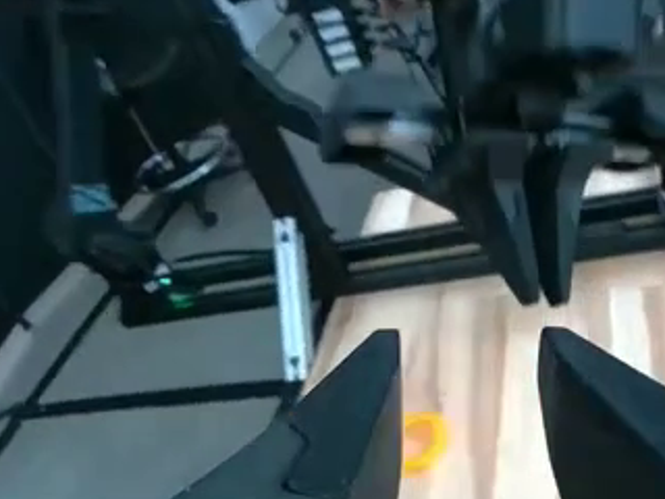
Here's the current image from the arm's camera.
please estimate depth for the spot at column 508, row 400 Somewhere near 51.0cm.
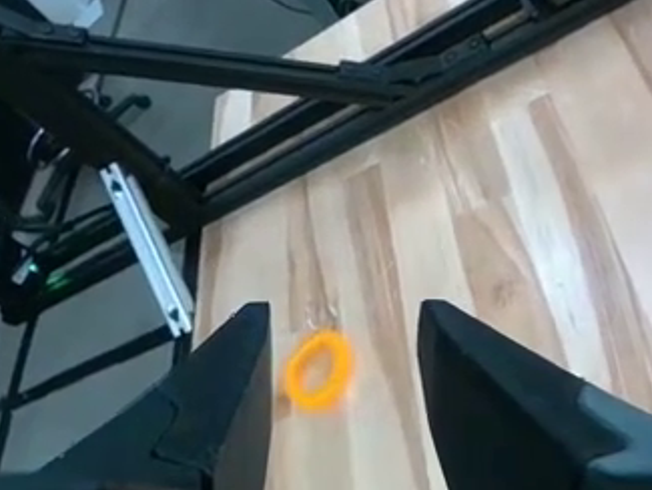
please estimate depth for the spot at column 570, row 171 Somewhere near 40.3cm.
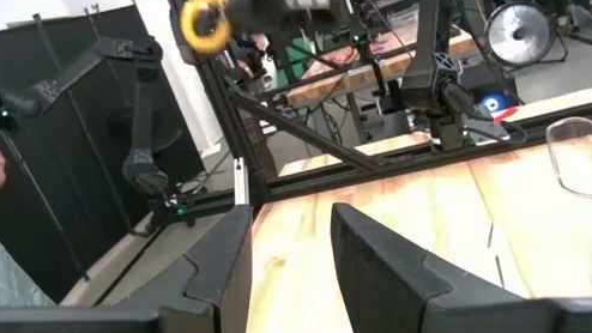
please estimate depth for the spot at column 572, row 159 Somewhere near 56.6cm.
